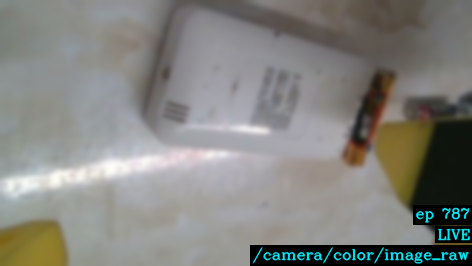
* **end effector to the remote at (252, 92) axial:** 8 cm.
